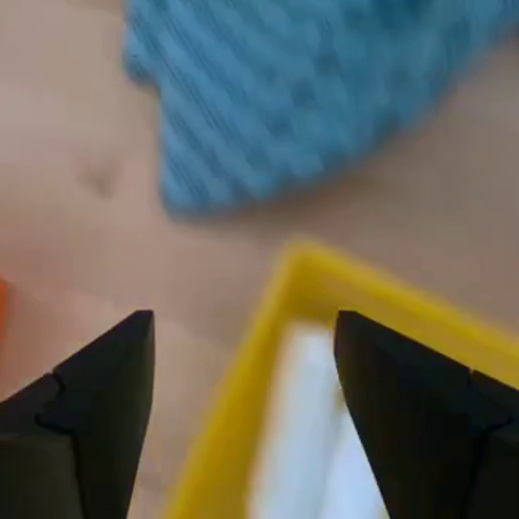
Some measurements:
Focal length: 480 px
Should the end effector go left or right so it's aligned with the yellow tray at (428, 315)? Right
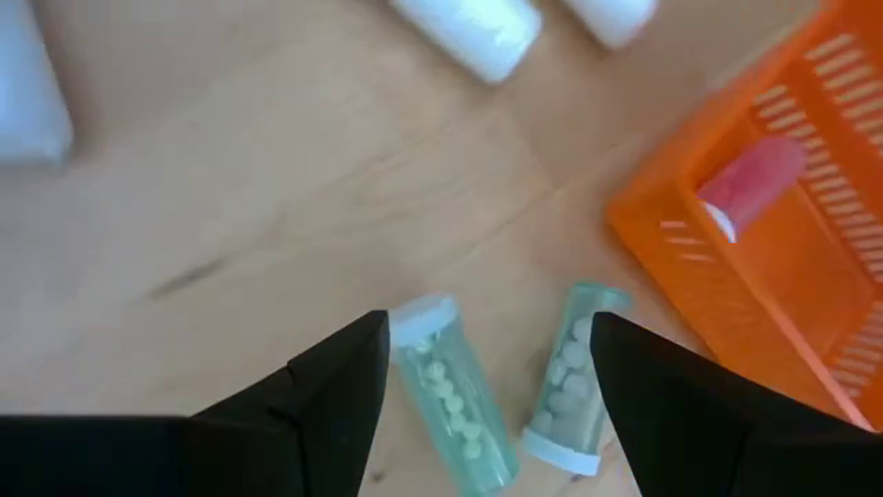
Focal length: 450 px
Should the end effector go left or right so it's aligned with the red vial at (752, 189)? Right
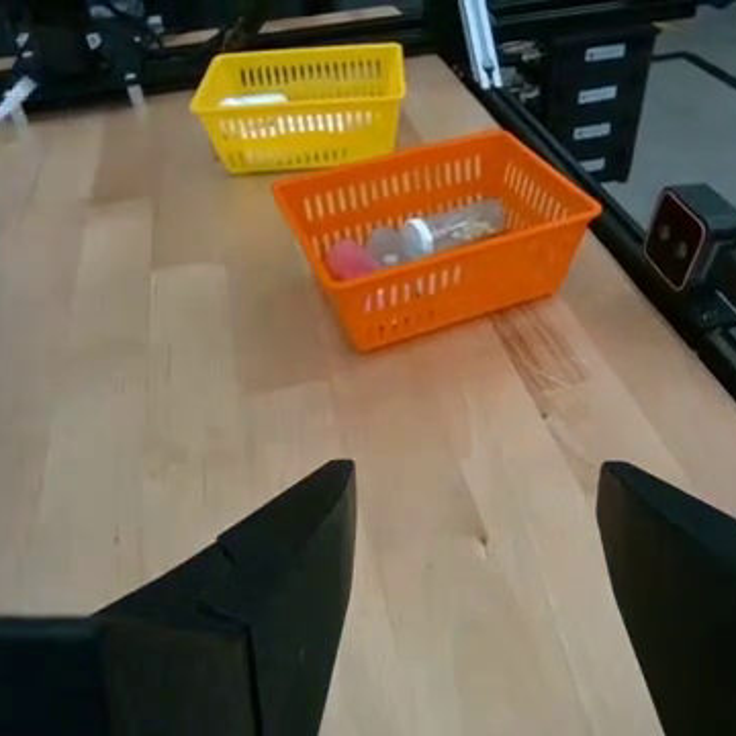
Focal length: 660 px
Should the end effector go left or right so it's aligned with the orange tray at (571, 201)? Right
